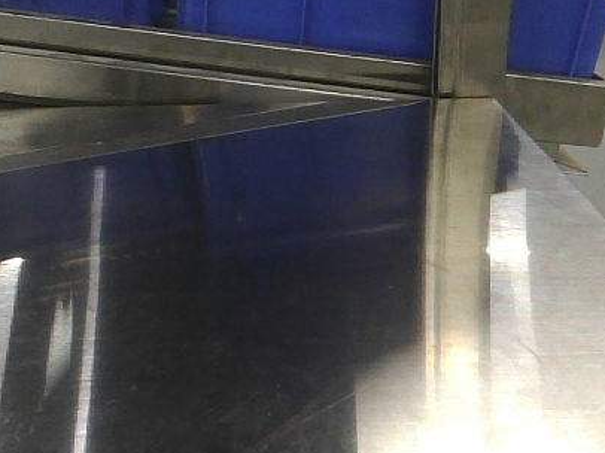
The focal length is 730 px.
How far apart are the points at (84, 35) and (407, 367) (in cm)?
55.6
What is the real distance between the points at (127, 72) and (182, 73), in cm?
5.7
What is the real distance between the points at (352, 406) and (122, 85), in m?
0.505
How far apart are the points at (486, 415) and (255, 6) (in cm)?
57.5
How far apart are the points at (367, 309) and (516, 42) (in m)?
0.513
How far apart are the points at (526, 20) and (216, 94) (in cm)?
33.4
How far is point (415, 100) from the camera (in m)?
0.755
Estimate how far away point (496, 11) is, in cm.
68.3
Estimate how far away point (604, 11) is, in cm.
77.1
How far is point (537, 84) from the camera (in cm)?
76.4
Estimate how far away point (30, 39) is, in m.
0.724
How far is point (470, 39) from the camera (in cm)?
69.0
